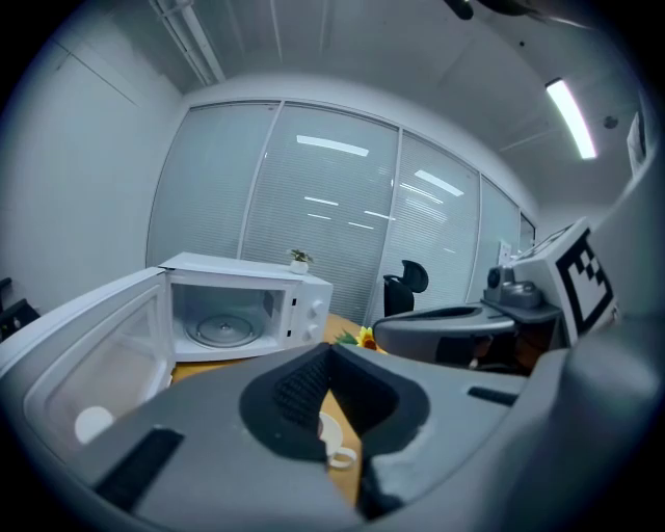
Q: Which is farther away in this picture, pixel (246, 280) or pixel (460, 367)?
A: pixel (246, 280)
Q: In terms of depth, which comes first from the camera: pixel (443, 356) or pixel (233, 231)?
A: pixel (443, 356)
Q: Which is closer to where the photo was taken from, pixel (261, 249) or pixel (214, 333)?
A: pixel (214, 333)
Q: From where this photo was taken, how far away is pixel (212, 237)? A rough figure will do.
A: 1050 mm
